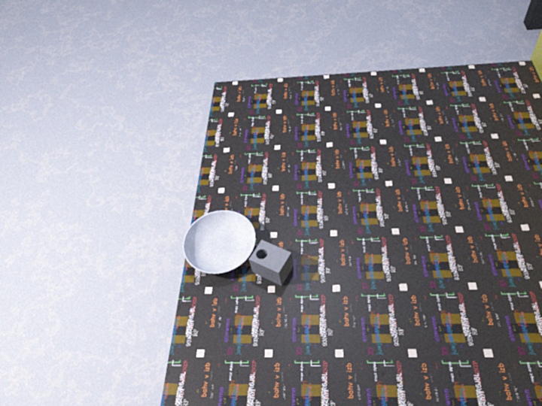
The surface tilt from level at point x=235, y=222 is 42 degrees.
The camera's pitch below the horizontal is 53 degrees.
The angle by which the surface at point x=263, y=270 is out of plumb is 1 degree.
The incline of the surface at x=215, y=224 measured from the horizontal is 35 degrees.
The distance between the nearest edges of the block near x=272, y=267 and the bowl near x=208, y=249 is 16 millimeters.
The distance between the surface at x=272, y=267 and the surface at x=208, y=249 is 206 millimeters.
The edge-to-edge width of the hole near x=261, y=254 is 28 millimeters.
